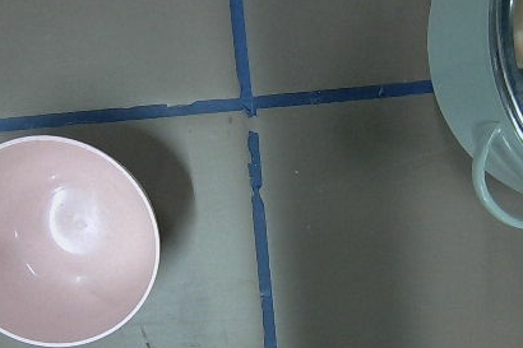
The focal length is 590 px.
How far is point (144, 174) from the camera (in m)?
0.465
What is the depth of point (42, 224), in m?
0.462
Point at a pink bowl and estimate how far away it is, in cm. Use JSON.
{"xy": [49, 232], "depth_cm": 46.4}
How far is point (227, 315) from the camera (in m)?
0.490
